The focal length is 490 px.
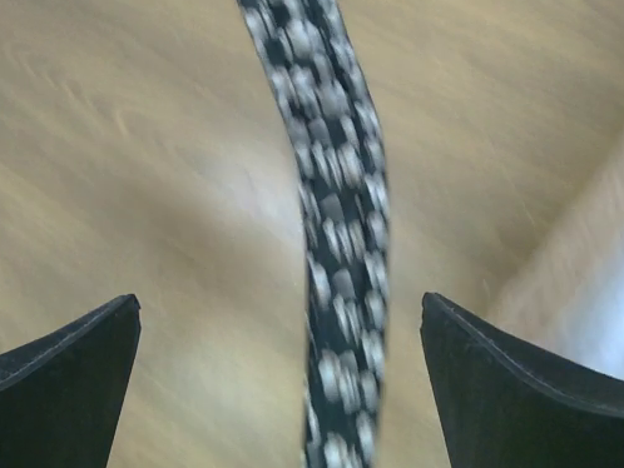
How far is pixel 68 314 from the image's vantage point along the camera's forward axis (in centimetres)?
38.3

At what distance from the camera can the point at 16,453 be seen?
8.3 cm

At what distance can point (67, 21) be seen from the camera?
0.417 meters

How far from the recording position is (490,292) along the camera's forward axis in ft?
1.087

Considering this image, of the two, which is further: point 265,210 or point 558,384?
point 265,210

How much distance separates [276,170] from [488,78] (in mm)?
164

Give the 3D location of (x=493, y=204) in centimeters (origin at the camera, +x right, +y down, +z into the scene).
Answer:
(12.3, -2.0, 33.8)

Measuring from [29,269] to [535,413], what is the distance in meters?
0.414

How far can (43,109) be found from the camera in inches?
16.15

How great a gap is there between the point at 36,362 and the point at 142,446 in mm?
307

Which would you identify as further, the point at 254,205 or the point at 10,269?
the point at 10,269

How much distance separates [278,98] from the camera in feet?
1.228

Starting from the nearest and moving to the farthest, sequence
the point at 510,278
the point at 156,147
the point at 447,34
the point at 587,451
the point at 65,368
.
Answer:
1. the point at 587,451
2. the point at 65,368
3. the point at 510,278
4. the point at 447,34
5. the point at 156,147

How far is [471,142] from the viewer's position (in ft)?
1.135

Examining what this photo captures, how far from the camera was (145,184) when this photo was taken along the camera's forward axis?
38.5 centimetres

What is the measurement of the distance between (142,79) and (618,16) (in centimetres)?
35.3

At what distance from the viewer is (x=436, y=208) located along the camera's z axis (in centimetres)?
34.4

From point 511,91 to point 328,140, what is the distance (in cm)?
13.1

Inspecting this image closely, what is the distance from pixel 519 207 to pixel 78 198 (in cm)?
33.5

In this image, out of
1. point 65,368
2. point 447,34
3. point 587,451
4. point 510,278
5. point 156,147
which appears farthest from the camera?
point 156,147

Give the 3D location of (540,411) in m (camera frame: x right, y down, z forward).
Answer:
(0.036, 0.028, 0.077)

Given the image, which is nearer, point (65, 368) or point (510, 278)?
point (65, 368)

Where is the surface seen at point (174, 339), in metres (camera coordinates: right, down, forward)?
(-0.103, 0.079, 0.365)
